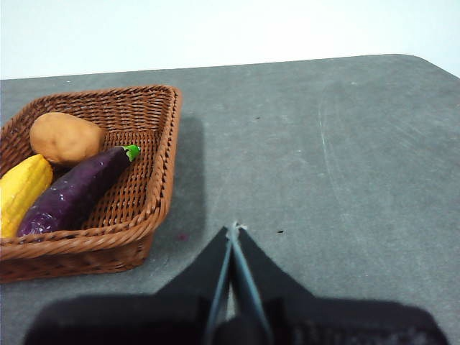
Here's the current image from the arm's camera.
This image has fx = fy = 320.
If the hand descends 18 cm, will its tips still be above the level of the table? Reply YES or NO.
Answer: NO.
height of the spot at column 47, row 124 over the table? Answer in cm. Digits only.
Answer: 7.1
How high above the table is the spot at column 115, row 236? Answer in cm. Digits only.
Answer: 6.2
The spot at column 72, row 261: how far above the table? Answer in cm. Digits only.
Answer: 3.1
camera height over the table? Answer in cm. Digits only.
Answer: 21.4
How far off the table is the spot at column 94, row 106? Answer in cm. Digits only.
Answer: 4.7
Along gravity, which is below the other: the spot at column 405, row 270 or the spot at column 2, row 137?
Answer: spot at column 405, row 270
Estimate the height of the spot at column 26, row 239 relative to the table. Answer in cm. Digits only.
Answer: 6.3
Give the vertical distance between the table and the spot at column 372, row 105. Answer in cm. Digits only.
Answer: 0.0
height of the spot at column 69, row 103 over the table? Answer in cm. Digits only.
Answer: 5.4
